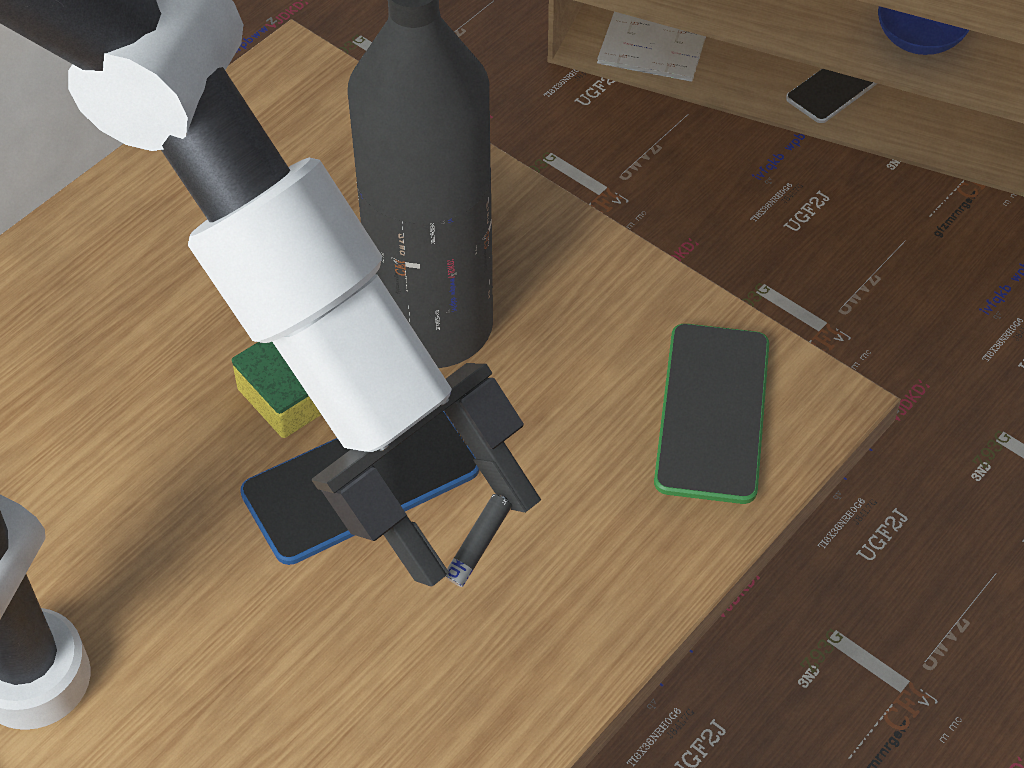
Tell me the distance from the camera to the phone located at (712, 414).
A. 125 cm B. 64 cm
A. 125 cm
Tell me the distance from the camera to the battery located at (478, 539).
A. 82 cm B. 267 cm C. 180 cm D. 121 cm
A. 82 cm
Tell me the distance from the camera to the bottle located at (427, 176).
A. 220 cm B. 112 cm
B. 112 cm
For the phone located at (712, 414), is its width over 3 cm?
A. No B. Yes
B. Yes
